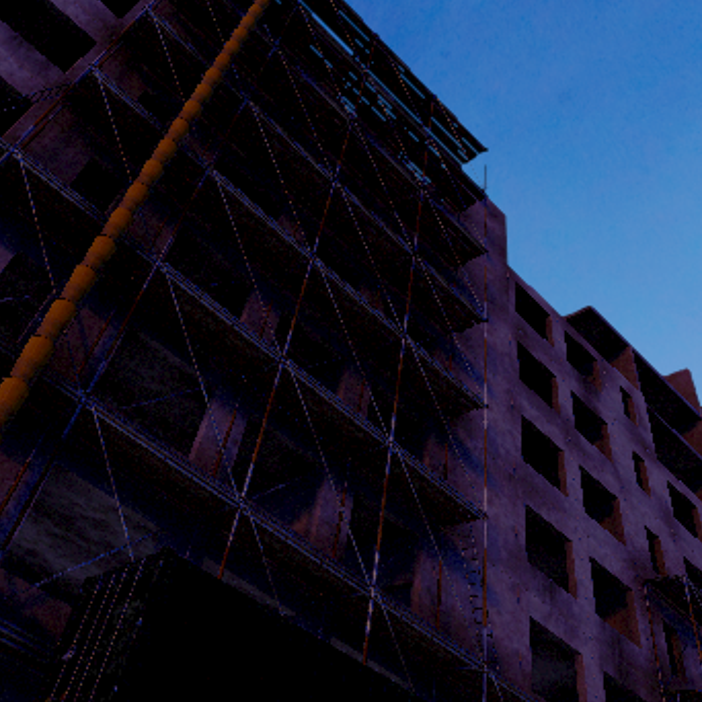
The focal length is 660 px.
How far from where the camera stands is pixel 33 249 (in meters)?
14.2

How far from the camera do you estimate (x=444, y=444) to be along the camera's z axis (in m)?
23.5

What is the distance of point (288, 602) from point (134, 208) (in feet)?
32.2

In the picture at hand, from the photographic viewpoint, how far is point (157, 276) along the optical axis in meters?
15.0

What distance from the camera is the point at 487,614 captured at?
1954 cm

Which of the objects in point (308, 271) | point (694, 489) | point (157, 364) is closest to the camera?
point (157, 364)

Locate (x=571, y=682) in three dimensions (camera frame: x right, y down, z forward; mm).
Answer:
(7900, 12177, 27745)

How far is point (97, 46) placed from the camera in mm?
18250

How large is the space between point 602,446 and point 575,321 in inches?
369

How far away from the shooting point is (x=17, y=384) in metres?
9.98

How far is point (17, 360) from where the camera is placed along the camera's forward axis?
10.5m

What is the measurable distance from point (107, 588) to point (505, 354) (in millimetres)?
22883

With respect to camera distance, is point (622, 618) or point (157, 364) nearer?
point (157, 364)

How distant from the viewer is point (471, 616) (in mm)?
20935

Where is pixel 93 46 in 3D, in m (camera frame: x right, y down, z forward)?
(-7.90, -9.41, 18.43)

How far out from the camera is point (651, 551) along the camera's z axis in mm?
34427

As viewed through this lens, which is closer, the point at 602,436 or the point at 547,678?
the point at 547,678

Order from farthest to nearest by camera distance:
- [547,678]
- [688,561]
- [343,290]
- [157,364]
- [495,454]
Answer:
[688,561] → [547,678] → [495,454] → [343,290] → [157,364]

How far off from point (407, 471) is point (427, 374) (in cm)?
405

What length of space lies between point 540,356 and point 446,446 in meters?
11.0

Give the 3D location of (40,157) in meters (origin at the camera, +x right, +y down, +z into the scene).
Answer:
(-7.86, -4.91, 15.22)

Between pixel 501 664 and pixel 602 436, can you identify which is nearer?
pixel 501 664

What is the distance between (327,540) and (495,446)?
1015 cm
